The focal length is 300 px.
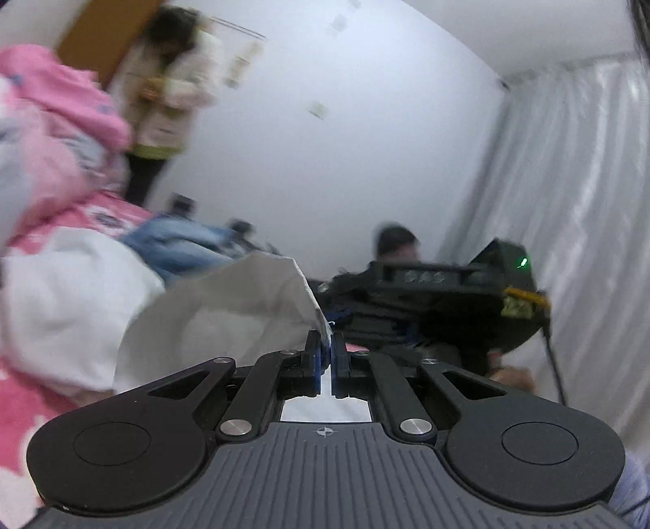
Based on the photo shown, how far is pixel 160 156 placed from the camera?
1.212 meters

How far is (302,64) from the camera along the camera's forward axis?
64.30 inches

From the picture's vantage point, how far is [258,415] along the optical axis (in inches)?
2.53

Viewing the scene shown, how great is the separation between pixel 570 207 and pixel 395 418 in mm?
1511

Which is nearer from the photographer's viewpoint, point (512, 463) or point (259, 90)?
point (512, 463)

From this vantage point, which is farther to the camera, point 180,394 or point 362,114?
point 362,114

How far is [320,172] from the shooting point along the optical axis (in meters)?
1.811

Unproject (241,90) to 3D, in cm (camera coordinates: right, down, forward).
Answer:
(-50.4, -108.4, 161.1)

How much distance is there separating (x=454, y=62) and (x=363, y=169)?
1193 millimetres

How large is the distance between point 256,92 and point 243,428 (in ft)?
6.446

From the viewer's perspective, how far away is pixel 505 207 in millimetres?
1495

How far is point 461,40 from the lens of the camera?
5.637 ft

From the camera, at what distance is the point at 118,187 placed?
105.8 cm

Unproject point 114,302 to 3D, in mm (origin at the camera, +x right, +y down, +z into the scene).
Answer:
(-230, 39, 278)

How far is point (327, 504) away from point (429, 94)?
228.6cm

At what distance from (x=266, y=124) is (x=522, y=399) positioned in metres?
1.902

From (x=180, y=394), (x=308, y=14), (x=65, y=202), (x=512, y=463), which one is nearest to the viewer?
(x=512, y=463)

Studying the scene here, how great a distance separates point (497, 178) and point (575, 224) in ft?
2.508

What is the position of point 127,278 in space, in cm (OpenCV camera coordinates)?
(-25.2, 1.4, 33.4)

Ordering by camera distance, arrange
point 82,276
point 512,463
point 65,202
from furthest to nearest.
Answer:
point 65,202 > point 82,276 > point 512,463

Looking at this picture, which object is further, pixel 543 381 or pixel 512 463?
pixel 543 381

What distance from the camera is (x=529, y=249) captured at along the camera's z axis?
1.212m

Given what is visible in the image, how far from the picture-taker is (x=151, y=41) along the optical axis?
841mm
